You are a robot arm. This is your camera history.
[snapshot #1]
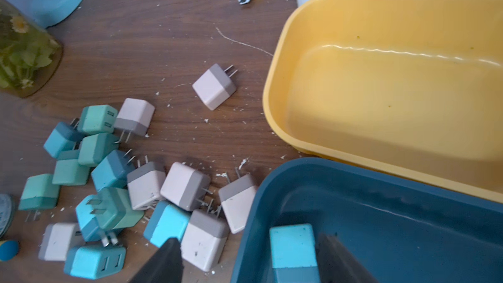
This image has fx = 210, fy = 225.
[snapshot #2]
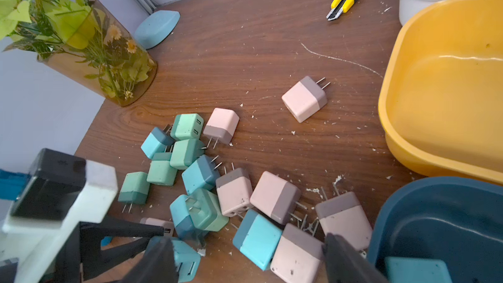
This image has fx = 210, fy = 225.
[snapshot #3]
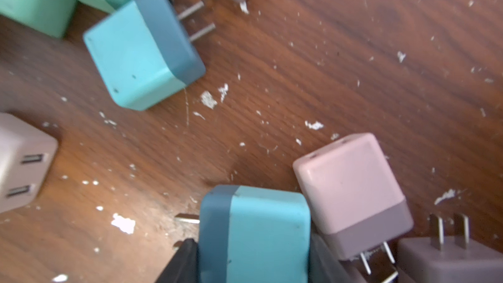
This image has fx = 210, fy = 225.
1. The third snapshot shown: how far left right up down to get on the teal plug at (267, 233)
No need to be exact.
1 cm right, 1 cm up
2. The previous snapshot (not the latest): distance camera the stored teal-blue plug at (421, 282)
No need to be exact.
about 16 cm
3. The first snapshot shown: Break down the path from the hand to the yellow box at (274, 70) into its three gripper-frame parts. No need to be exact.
3 cm right, 4 cm up, 17 cm forward
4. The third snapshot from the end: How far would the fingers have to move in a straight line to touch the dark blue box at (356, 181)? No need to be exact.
about 13 cm
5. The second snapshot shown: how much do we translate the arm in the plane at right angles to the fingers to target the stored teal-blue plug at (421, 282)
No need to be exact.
14 cm right, 8 cm down
